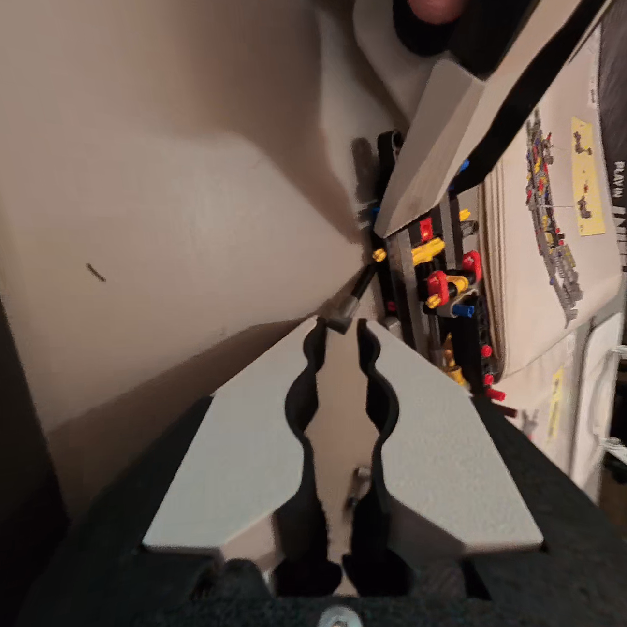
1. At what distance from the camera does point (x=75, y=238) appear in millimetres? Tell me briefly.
Looks like 104 millimetres.
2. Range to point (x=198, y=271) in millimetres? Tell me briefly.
Close to 124 millimetres.
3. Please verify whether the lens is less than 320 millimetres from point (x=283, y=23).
Yes.
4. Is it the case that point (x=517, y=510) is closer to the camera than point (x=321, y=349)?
Yes.
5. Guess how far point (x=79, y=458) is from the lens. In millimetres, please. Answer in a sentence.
I'd estimate 105 millimetres.
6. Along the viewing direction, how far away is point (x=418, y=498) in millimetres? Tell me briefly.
About 65 millimetres.
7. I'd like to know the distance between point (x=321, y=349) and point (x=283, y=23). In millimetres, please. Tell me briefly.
Around 104 millimetres.
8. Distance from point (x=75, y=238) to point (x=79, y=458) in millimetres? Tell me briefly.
roughly 56 millimetres
